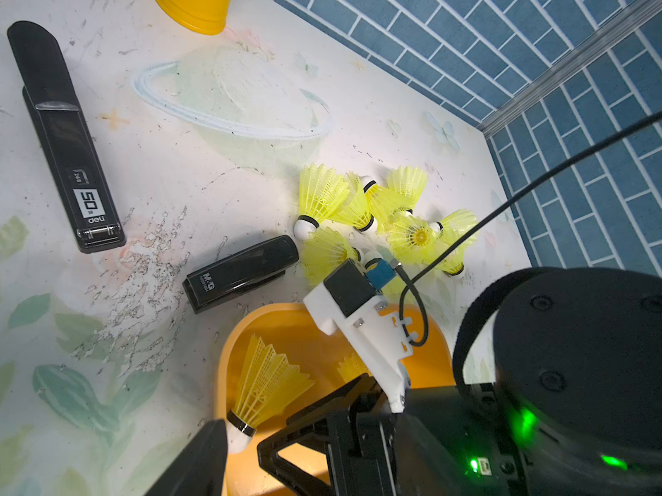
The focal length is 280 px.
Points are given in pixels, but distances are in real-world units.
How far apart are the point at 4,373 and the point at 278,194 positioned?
0.27 metres

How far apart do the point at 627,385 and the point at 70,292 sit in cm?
29.9

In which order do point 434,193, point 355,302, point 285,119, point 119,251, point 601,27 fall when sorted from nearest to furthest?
point 355,302 < point 119,251 < point 285,119 < point 434,193 < point 601,27

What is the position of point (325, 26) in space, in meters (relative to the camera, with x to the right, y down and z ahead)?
(-0.013, -0.389, 0.550)

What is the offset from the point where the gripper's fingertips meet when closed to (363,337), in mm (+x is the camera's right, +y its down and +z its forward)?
(26, -5, 76)

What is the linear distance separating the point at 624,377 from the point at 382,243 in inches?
13.07

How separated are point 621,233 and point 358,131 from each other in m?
0.56

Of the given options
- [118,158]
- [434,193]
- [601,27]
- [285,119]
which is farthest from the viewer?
[601,27]

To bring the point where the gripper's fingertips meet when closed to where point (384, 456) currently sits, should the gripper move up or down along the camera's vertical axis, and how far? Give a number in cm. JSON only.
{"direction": "down", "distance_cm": 4.5}

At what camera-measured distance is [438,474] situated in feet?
0.21

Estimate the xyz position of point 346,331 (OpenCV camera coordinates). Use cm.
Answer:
(0.8, 4.8, 16.8)

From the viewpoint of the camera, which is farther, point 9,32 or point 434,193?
point 434,193

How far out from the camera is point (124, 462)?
17.4 centimetres

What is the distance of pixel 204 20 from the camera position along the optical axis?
357 millimetres

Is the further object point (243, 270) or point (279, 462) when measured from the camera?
point (243, 270)

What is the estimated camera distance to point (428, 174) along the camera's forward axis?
22.31 inches

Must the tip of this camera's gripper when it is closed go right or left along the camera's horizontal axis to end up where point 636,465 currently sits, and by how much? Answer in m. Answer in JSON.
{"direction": "right", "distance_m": 0.087}

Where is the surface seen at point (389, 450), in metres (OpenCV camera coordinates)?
(0.031, 0.100, 0.143)

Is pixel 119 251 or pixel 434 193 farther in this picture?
pixel 434 193

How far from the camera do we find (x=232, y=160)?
0.32 meters

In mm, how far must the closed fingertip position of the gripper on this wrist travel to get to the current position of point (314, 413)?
92

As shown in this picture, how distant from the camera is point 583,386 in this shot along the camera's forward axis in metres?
0.09

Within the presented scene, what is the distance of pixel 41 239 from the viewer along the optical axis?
0.636 ft

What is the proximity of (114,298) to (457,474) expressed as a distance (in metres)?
0.25

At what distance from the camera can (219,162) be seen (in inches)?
12.04

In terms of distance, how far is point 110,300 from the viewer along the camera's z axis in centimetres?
20.4

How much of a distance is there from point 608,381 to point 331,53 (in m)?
0.58
